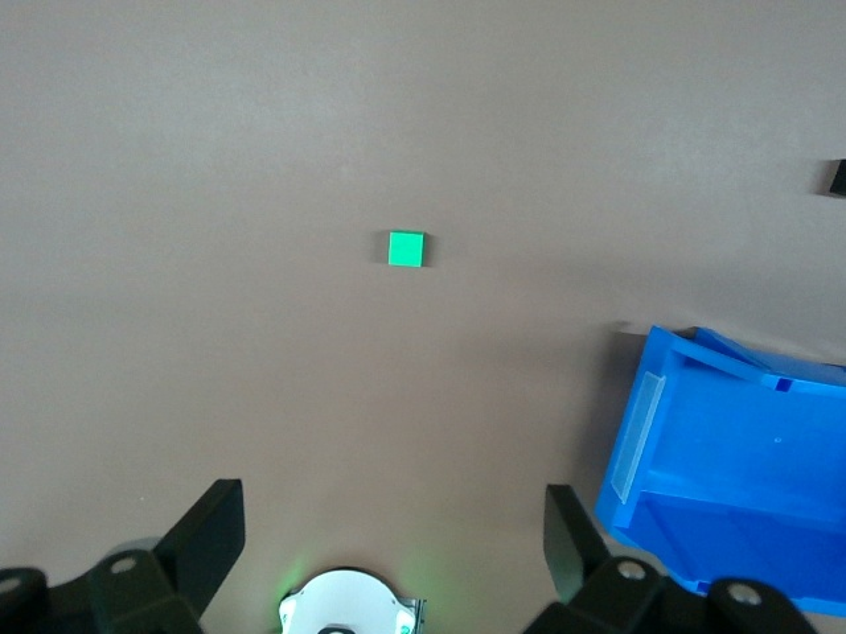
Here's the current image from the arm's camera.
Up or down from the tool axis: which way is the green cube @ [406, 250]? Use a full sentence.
In gripper coordinates, the vertical direction toward the green cube @ [406, 250] is up.
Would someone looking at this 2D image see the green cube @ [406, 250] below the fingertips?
No.
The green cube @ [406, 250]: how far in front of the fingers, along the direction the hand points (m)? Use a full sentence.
The green cube @ [406, 250] lies ahead of the gripper tips, along the gripper axis, by 0.402 m.
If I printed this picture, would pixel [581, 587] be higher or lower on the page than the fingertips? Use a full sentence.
Pixel [581, 587] is lower in the picture.
